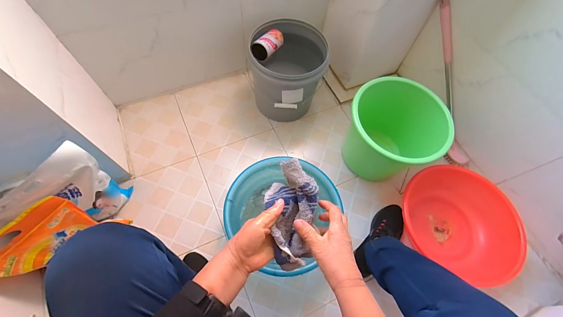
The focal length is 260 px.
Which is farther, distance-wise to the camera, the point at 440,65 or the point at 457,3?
the point at 440,65

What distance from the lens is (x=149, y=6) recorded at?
0.707 metres

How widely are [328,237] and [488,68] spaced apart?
2.388 feet

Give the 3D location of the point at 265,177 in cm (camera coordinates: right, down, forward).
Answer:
(-5.7, 6.4, 87.7)

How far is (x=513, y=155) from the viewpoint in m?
0.769

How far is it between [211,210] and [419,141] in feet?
2.367

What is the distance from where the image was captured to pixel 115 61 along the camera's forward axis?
78.7 centimetres

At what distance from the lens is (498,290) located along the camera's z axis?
0.734 m

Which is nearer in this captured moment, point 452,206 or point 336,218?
point 336,218

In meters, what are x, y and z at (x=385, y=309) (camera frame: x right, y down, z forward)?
(0.285, 0.413, 0.702)

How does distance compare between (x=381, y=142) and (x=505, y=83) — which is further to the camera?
(x=381, y=142)

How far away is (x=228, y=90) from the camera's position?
100.9cm

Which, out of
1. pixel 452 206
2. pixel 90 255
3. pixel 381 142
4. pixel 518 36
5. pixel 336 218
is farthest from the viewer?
pixel 381 142

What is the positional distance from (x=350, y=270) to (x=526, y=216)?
800 mm

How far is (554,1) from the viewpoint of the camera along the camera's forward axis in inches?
21.72

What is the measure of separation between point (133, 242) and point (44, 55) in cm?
52.4

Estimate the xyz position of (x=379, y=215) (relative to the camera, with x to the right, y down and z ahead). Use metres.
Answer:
(0.306, 0.178, 0.796)

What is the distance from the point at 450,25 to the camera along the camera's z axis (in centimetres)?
78.5

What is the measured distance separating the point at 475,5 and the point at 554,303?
900 millimetres

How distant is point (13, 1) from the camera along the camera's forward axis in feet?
1.795

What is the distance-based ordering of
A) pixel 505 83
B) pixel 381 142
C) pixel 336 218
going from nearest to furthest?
pixel 336 218
pixel 505 83
pixel 381 142

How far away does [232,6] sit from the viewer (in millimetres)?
811

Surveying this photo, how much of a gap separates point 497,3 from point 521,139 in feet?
1.231
